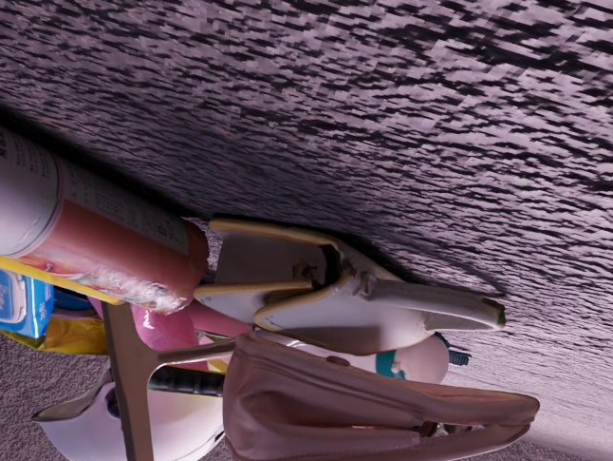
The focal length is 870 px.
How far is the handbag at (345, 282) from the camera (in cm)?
57.6
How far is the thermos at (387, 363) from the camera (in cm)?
85.9
